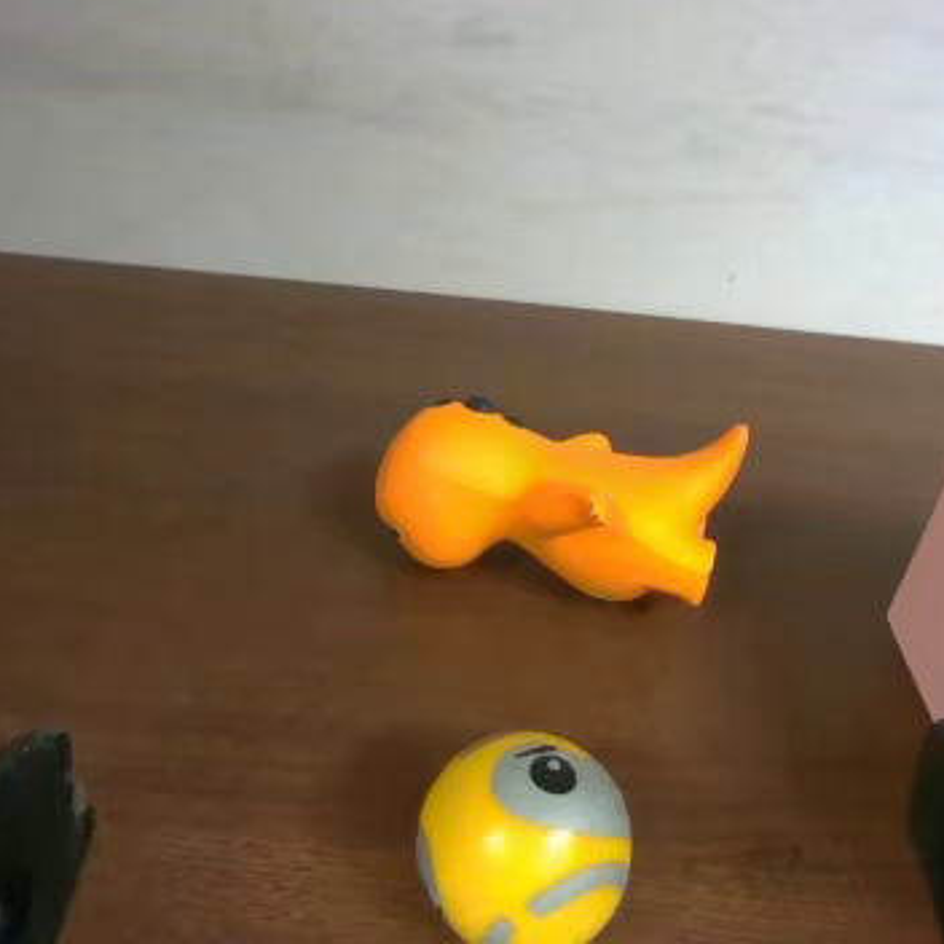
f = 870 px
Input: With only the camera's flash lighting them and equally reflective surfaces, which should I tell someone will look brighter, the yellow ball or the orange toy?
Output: the yellow ball
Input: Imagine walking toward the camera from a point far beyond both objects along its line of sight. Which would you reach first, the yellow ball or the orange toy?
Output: the orange toy
